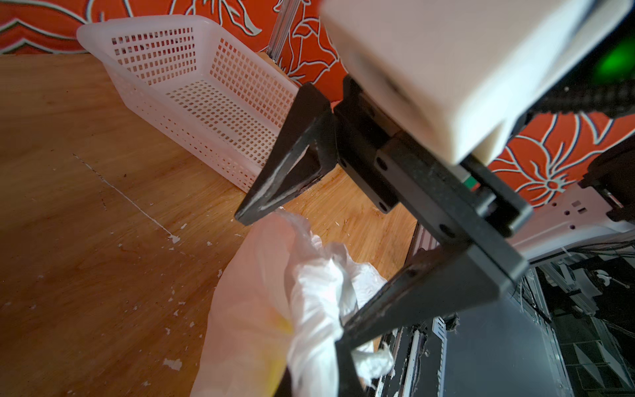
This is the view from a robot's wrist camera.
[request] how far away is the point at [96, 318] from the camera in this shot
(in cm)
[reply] 23.3
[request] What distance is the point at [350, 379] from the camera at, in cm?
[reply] 6.1
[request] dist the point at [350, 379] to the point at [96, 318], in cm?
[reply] 30.8
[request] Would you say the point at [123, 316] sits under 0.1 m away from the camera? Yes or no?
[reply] No.
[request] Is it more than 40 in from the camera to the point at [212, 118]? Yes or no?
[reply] No.
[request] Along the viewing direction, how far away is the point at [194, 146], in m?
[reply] 0.368
